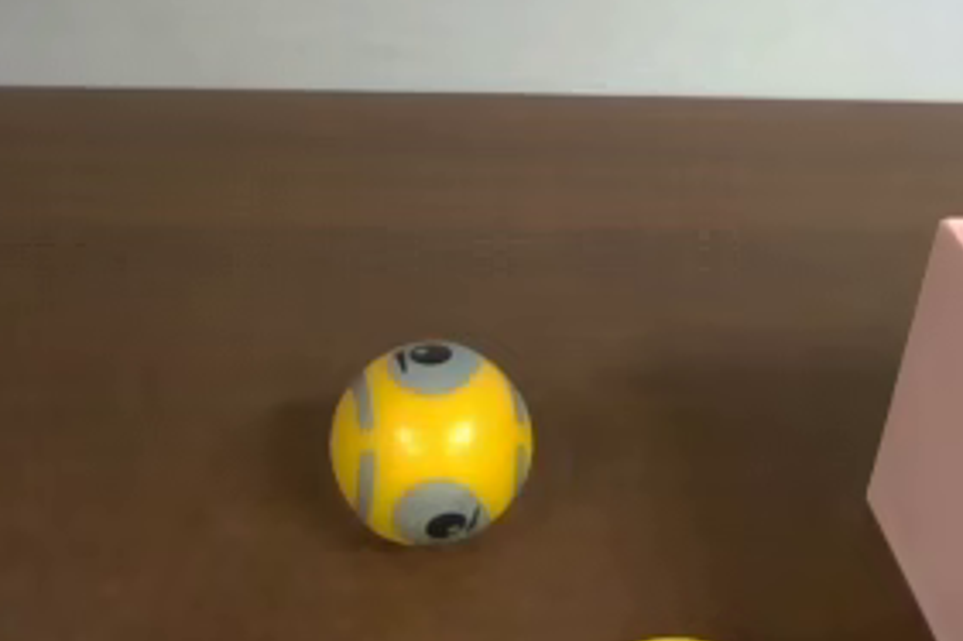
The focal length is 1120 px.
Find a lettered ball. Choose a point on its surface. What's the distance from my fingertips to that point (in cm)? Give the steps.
Where the fingertips would meet: pixel (517, 633), depth ≈ 9.5 cm
Lettered ball: pixel (430, 440), depth ≈ 30.5 cm
Forward = object depth - fingertip depth = 30.5 - 9.5 = 21.0 cm
Right of the fingertips ≈ -2.6 cm
Down from the fingertips ≈ 2.1 cm
Straight-line distance = √(forward² + right² + down²) = √(21.0² + (-2.6)² + 2.1²) = 21.3 cm
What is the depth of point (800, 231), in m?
0.508
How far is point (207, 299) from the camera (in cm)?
43.8
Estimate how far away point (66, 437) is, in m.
0.367
